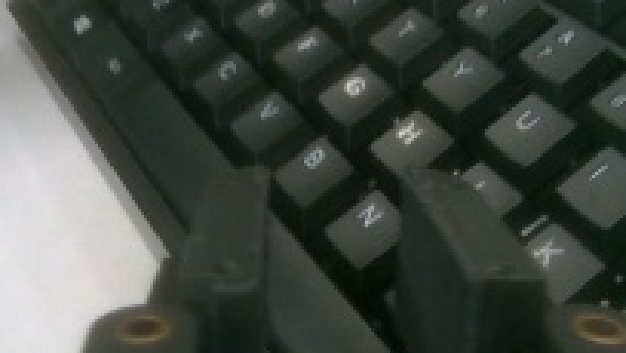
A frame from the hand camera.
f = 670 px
What's the camera's distance to point [599, 148] (centimetres)?
Answer: Around 13.3 cm
What's the camera's distance to point [471, 167] (centimetres)?
Answer: Around 13.8 cm
What's the camera's distance to point [84, 213] (centimetres)?
Answer: Around 17.7 cm
What's the camera's distance to point [293, 62] (centimetres)?
Answer: Around 16.1 cm
What's the camera's distance to point [336, 231] (centimetres)?
Answer: Around 13.4 cm
What's the camera's distance to point [207, 53] (centimetres)?
Answer: Around 17.2 cm
Could you estimate how far point [378, 293] is from the camera (centimetres)?
Answer: Around 12.8 cm
